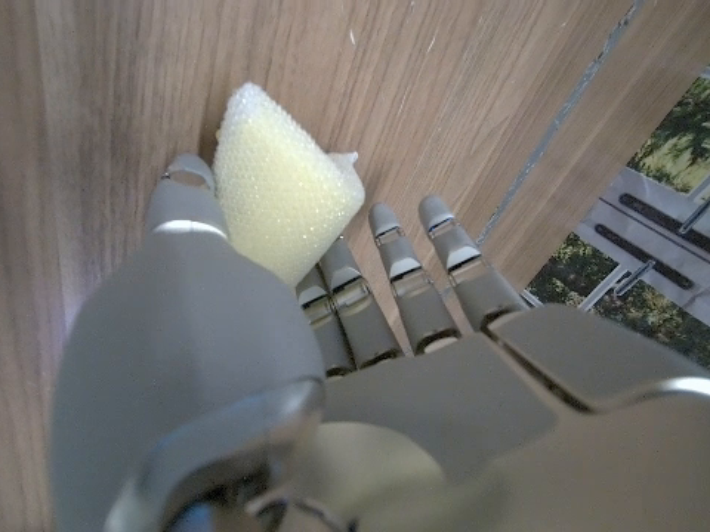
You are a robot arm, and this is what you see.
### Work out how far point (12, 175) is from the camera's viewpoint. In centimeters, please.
roughly 11.1 cm

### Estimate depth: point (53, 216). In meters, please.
roughly 0.127 m

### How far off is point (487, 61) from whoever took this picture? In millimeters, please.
roughly 220 mm

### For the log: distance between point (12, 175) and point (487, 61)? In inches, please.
roughly 9.9 in

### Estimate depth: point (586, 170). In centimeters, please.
roughly 42.5 cm

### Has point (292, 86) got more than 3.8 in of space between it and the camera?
yep

